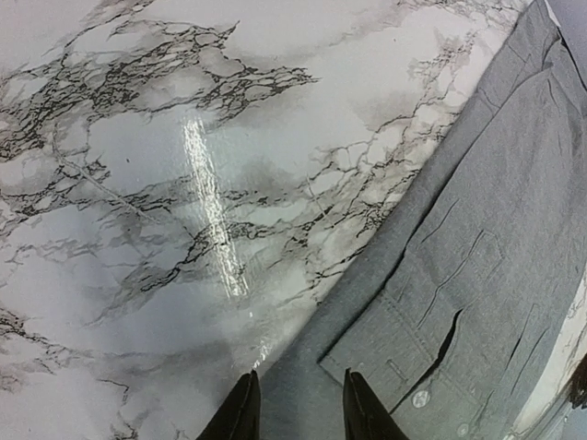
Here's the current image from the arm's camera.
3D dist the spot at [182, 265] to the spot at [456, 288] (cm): 17.8
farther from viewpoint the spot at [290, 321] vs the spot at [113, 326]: spot at [290, 321]
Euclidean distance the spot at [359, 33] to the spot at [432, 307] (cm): 18.9
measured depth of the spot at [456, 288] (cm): 19.5
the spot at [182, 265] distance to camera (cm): 13.7
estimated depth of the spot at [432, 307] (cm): 18.7
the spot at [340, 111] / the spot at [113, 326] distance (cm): 16.4
